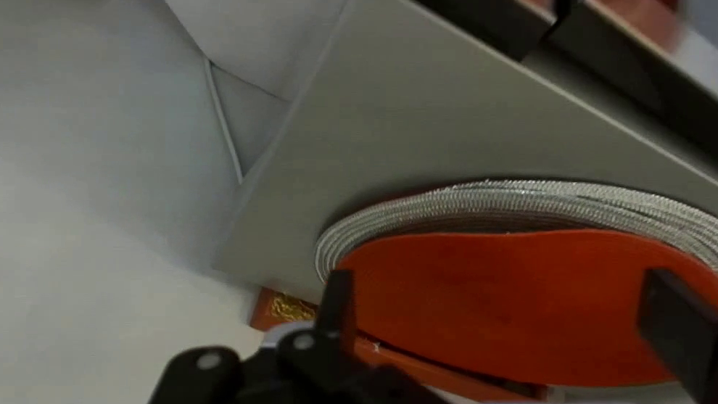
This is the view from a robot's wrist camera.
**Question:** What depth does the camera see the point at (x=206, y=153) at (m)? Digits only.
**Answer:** 0.705

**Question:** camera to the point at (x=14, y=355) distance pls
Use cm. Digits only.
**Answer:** 57.3

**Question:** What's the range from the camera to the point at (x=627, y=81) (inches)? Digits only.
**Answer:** 10.5

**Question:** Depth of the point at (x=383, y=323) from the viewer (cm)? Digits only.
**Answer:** 57.7

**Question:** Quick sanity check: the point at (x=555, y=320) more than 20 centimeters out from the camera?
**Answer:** yep

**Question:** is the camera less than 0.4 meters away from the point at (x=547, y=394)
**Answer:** nope

